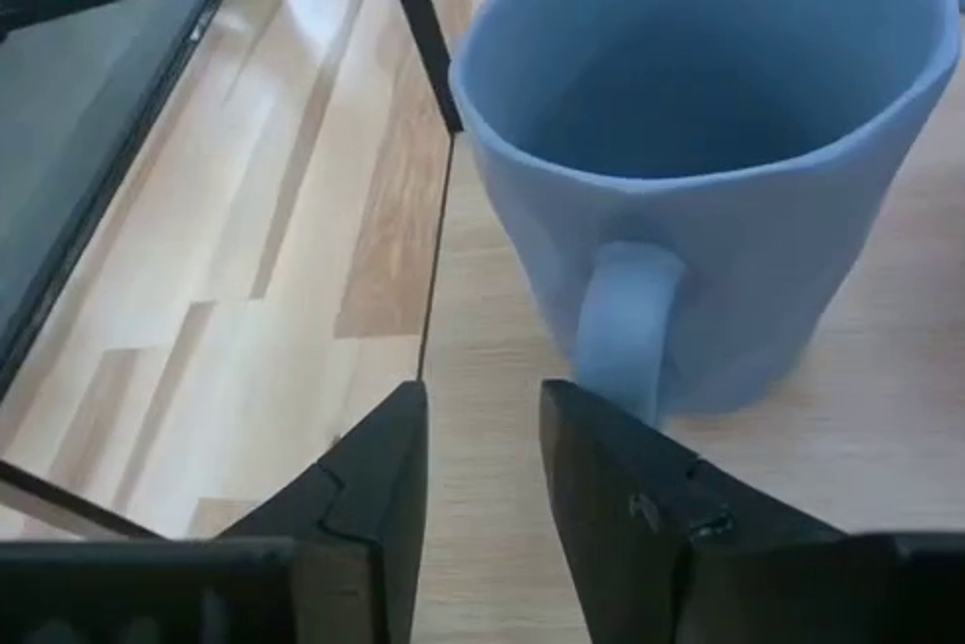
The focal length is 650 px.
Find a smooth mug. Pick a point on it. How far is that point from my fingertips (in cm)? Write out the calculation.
Where the fingertips would meet: at (483, 403), depth ≈ 10.9 cm
Smooth mug: at (700, 72), depth ≈ 16.7 cm
Forward = object depth - fingertip depth = 16.7 - 10.9 = 5.8 cm
Right of the fingertips ≈ 6.2 cm
Down from the fingertips ≈ -7.6 cm
Total distance = sqrt(forward^2 + right^2 + down^2) = sqrt(5.8^2 + 6.2^2 + (-7.6)^2) = 11.4 cm
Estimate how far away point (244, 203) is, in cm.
36.8
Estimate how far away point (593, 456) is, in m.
0.080
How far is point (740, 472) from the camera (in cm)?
16.3
